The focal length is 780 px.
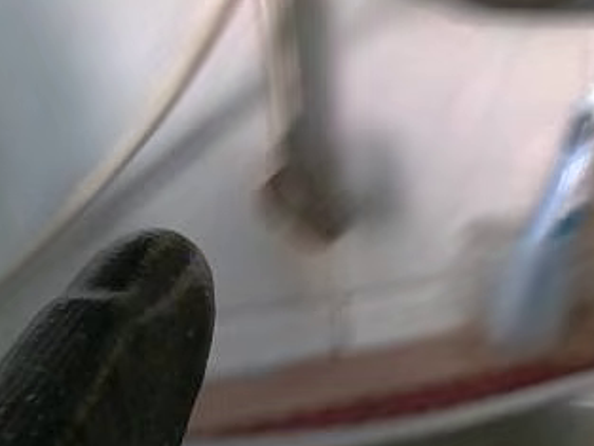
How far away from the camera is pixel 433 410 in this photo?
1.405 ft

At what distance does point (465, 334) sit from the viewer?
0.47 metres

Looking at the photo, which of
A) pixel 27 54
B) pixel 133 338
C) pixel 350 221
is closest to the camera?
pixel 133 338

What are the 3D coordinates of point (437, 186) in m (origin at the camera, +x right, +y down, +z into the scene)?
(0.090, -0.023, 0.487)

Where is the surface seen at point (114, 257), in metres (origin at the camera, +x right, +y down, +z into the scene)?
(-0.021, 0.004, 0.093)

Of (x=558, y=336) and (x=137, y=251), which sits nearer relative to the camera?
(x=137, y=251)

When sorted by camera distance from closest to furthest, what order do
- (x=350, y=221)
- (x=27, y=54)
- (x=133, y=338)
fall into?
(x=133, y=338), (x=27, y=54), (x=350, y=221)

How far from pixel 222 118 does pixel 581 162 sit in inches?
8.03

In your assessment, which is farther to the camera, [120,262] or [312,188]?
[312,188]

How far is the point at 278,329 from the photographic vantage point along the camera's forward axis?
491 millimetres

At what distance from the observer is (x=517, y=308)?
449 millimetres

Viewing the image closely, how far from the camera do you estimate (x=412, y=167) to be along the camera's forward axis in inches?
18.90

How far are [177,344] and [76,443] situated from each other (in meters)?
0.02

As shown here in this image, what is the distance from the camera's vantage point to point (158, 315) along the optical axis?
8.3 centimetres

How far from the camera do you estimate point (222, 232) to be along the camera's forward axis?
0.47 metres

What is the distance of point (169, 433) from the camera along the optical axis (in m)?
0.09

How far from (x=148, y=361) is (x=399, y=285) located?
0.43 m

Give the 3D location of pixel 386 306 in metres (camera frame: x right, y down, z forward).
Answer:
(0.059, 0.055, 0.501)

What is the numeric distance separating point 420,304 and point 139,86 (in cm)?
22.3

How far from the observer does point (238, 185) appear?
0.46 meters

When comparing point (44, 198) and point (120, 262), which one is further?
point (44, 198)

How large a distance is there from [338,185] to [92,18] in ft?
0.55
